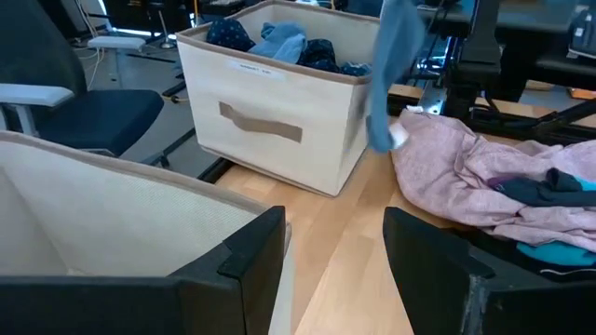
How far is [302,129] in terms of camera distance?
447 mm

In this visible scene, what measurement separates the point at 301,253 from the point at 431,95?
0.564 m

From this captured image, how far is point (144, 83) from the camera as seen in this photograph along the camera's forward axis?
3357mm

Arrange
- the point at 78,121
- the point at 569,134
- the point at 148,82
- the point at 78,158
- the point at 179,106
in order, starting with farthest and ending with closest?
the point at 148,82
the point at 179,106
the point at 78,121
the point at 569,134
the point at 78,158

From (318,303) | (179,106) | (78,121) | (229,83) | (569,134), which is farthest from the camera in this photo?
(179,106)

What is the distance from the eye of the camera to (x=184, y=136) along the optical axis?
2.497 m

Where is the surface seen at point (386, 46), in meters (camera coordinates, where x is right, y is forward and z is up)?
(0.105, 0.368, 0.152)

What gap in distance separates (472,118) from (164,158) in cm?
210.1

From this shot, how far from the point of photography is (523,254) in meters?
0.352

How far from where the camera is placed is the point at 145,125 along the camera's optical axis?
1513mm

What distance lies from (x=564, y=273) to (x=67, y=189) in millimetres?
497

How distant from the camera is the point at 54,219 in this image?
0.980 feet

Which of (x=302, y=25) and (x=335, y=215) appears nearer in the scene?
(x=335, y=215)

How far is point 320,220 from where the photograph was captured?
18.35 inches

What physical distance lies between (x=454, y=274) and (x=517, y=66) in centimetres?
104.4

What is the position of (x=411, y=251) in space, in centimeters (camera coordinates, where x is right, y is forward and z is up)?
(3.1, 8.3, -2.2)

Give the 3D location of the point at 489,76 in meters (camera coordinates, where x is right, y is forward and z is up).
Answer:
(0.354, 0.560, 0.177)

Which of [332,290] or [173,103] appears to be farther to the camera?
[173,103]

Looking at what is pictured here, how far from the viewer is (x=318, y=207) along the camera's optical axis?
0.488 m

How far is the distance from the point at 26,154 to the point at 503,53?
1.069 m

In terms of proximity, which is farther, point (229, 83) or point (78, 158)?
point (229, 83)

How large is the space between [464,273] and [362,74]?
0.558m

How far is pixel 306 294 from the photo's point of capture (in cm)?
37.1
